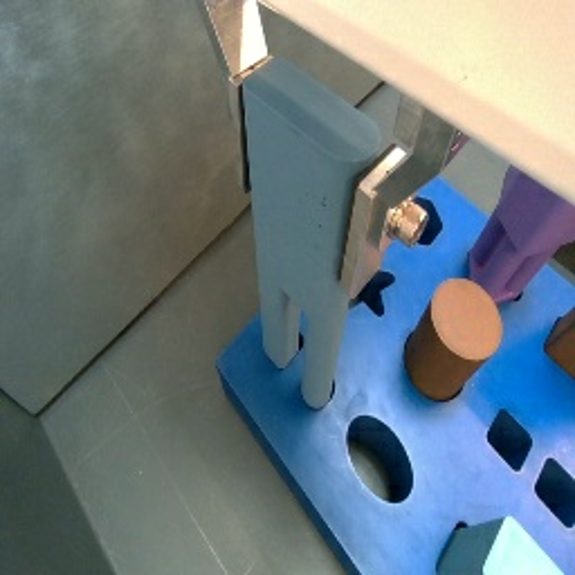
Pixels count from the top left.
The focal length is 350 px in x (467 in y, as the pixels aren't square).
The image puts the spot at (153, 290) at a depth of 31.3 cm.
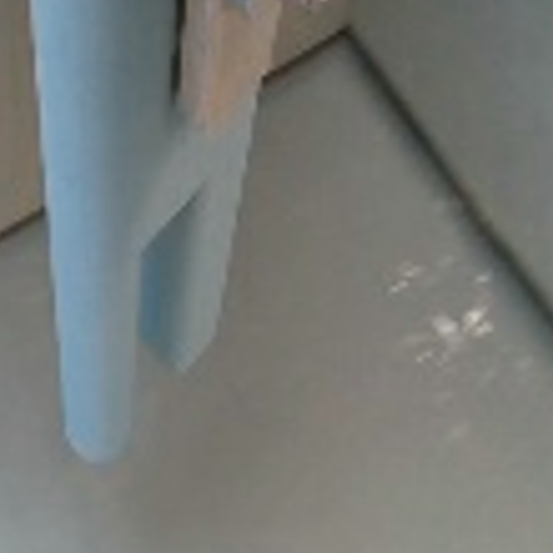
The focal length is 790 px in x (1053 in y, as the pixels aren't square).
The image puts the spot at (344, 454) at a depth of 35.7 cm.
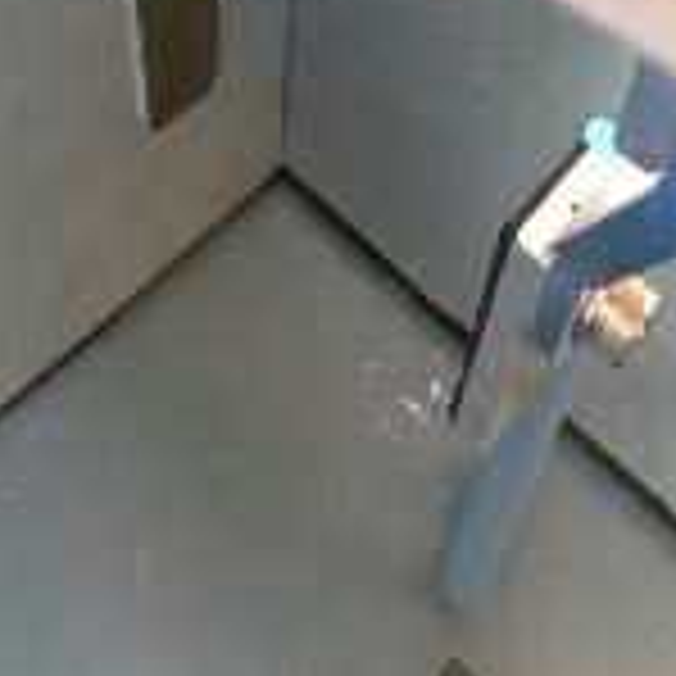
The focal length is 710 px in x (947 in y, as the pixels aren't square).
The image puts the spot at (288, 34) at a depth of 41.5 cm.
